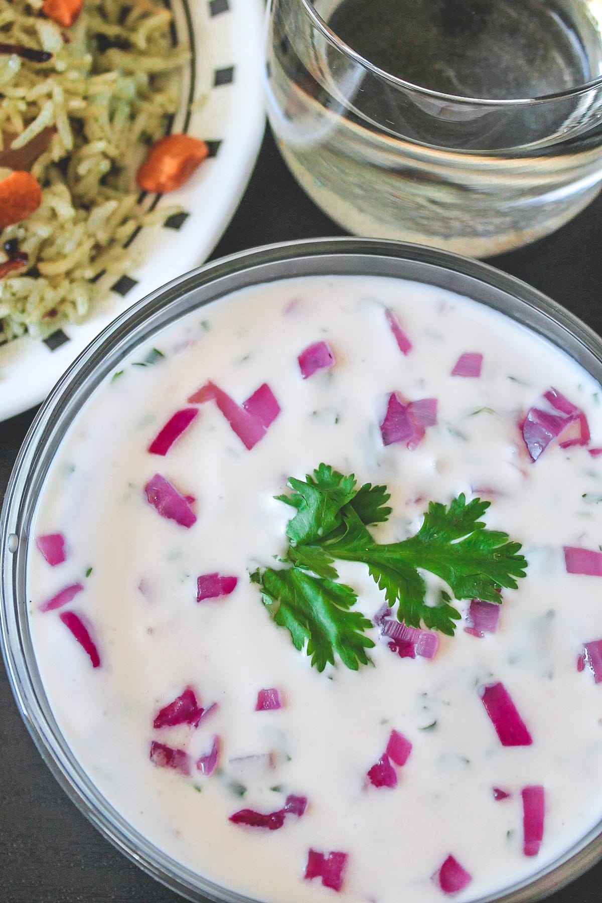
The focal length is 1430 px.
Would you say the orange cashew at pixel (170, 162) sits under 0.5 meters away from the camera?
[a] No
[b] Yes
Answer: b
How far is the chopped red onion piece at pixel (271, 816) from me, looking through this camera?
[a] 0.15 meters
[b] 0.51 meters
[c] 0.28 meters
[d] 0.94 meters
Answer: c
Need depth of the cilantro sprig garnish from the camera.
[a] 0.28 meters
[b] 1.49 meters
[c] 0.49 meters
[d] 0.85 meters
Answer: a
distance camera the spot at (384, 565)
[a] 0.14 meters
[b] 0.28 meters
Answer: b
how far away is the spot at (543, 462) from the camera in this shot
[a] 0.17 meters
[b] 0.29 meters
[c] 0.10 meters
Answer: b
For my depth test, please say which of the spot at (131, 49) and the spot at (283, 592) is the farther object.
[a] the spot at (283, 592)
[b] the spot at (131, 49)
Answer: b
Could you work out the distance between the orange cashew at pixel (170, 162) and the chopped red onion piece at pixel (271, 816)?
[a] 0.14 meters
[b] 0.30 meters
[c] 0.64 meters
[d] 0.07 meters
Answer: a
